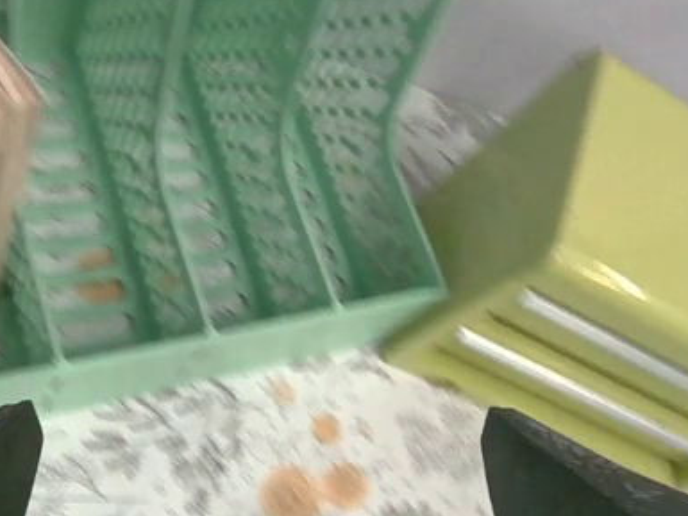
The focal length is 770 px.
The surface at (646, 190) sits 17.7 inches from the camera.
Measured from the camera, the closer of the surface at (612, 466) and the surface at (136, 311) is the surface at (612, 466).
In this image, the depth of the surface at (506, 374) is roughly 21.2 inches.
